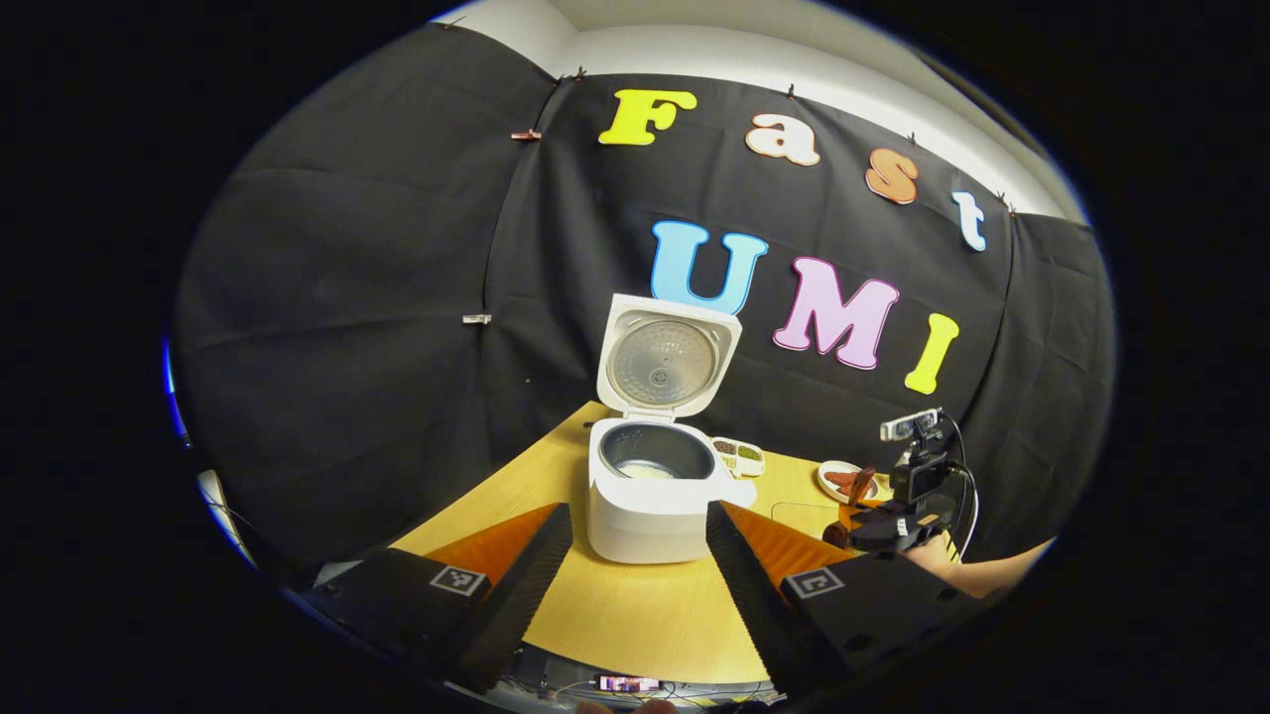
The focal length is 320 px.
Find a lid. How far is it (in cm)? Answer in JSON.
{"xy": [668, 350], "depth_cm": 57.3}
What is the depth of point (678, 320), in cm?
53.8
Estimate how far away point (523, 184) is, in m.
0.837
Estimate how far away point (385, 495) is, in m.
0.610
